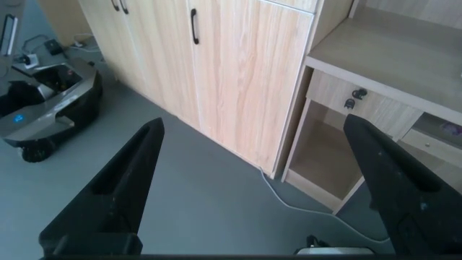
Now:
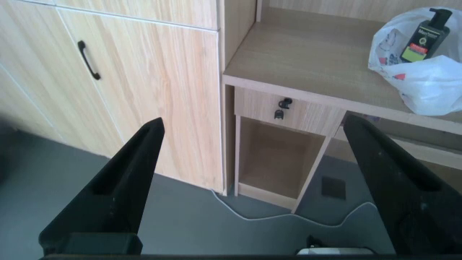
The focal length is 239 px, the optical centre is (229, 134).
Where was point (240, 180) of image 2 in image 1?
[290, 167]
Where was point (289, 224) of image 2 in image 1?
[327, 223]
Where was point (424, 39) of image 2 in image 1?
out of view
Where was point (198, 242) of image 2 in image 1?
[238, 210]
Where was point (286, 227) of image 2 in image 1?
[324, 225]
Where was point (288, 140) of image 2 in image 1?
[347, 144]
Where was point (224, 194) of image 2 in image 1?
[272, 177]
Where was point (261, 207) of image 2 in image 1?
[304, 199]
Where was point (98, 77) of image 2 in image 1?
[197, 42]
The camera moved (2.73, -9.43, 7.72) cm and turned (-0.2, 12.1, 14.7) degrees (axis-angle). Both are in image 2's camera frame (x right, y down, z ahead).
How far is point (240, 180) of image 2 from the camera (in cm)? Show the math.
Match in image 1: (290, 167)
Lens distortion: small
With the camera's turn undone = (290, 167) rotated by (0.2, -12.1, -14.7) degrees = (245, 155)
Shift in y = 155 − 180 = -25 px
Pixels from centre = 155 − 134 = 21 px
Depth = (focal length × move down − pixels from centre × move ahead) ÷ shift = (239 × (-9.43) − 21 × 7.72) ÷ (-25) = (-2253.77 − 162.12) ÷ (-25) = -2415.89 ÷ (-25) = 96.6 cm
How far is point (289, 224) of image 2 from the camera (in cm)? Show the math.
Match in image 1: (327, 223)
Lens distortion: small
With the camera's turn undone = (327, 223) rotated by (0.2, -12.1, -14.7) degrees = (290, 196)
Shift in y = 196 − 224 = -28 px
Pixels from centre = 196 − 134 = 62 px
Depth = (focal length × move down − pixels from centre × move ahead) ÷ shift = (239 × (-9.43) − 62 × 7.72) ÷ (-28) = (-2253.77 − 478.64) ÷ (-28) = -2732.41 ÷ (-28) = 97.6 cm
